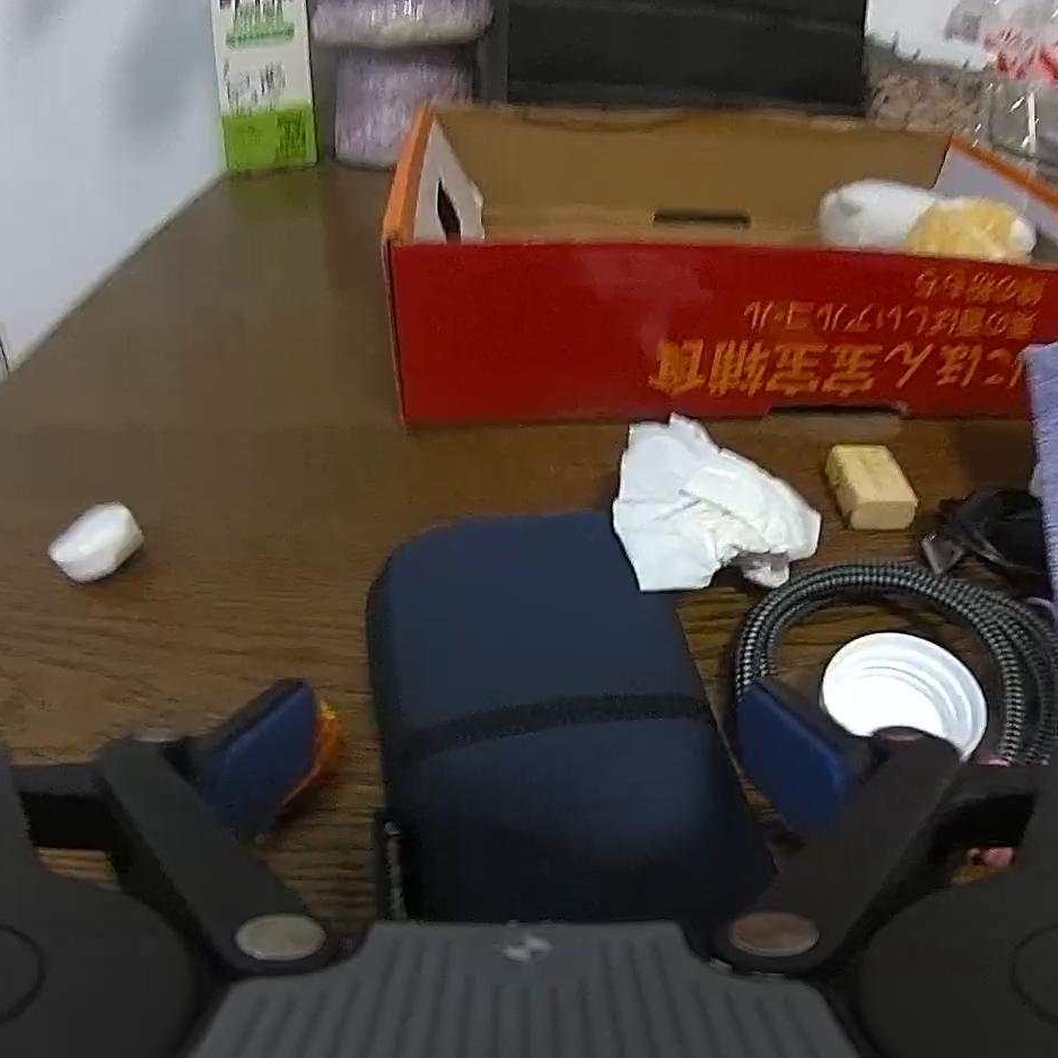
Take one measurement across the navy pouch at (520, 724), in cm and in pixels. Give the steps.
True size ≈ 6.9 cm
Edge pixels: (376, 730), (714, 717)
Size in the image = √((714 − 376)² + (730 − 717)²) = 338 px
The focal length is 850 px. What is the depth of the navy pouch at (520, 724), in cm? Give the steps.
Depth = focal length × true size ÷ size in the image = 850 × 6.9 ÷ 338 = 17.4 cm
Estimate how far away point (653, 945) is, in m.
0.059
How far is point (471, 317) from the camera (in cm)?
26.9
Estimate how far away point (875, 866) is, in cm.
6.9
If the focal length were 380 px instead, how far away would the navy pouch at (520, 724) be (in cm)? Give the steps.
Depth = focal length × true size ÷ size in the image = 380 × 6.9 ÷ 338 = 7.8 cm
